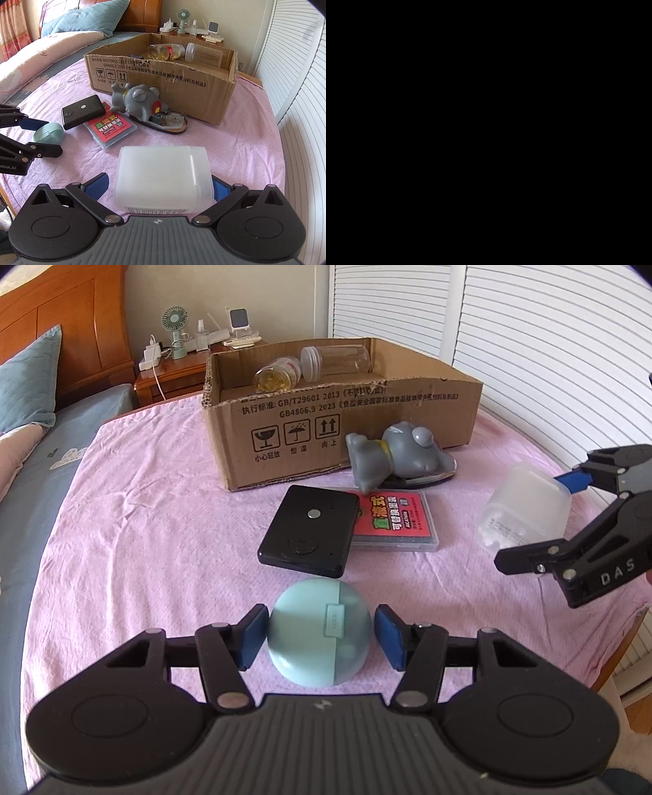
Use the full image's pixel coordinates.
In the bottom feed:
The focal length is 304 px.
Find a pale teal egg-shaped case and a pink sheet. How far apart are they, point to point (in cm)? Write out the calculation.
Pale teal egg-shaped case: at (319, 632), depth ≈ 12.9 cm
Pink sheet: at (143, 509), depth ≈ 22.4 cm
Offset across the image ≈ 16.3 cm
Depth offset = 22.4 - 12.9 = 9.5 cm
Total distance = sqrt(offset across the image^2 + depth offset^2) = sqrt(16.3^2 + 9.5^2) = 18.9 cm
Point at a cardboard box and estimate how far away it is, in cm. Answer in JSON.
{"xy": [326, 428], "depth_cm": 22.3}
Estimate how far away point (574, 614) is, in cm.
15.3
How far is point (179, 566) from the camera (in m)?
0.188
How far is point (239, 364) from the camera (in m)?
0.364
